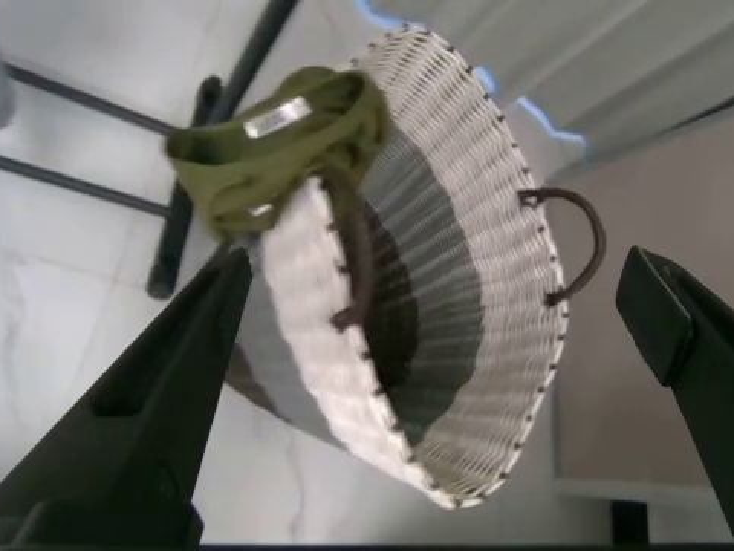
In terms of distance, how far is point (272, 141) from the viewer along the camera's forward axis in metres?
0.451

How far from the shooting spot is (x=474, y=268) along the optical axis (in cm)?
73.2

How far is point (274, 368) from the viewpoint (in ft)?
1.954

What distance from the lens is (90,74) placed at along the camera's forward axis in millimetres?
837

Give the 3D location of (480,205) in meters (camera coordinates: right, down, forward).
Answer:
(0.163, -0.099, 0.702)

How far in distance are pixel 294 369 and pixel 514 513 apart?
2.645 ft

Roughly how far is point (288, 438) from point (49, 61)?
72.1cm

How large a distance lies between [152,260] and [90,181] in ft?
0.500

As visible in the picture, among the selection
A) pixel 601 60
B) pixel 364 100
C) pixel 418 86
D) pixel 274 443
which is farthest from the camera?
pixel 601 60

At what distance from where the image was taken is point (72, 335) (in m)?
0.735

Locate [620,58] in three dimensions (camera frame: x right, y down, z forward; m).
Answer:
(0.625, -0.535, 1.180)

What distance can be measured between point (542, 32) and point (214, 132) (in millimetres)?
983

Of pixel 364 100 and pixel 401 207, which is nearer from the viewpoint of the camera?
pixel 364 100

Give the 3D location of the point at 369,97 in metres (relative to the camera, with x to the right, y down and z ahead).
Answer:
(0.002, -0.147, 0.410)

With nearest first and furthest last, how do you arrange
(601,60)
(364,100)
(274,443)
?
(364,100), (274,443), (601,60)

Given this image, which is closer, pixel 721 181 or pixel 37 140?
pixel 37 140

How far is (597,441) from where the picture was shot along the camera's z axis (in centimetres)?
110.1

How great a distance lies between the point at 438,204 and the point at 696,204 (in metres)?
0.677

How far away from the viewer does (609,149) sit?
1.412 m

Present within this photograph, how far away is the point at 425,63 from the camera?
2.157ft

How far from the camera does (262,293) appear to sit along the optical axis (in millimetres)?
560

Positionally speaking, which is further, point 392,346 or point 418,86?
point 392,346

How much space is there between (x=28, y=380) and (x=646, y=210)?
1.249 m
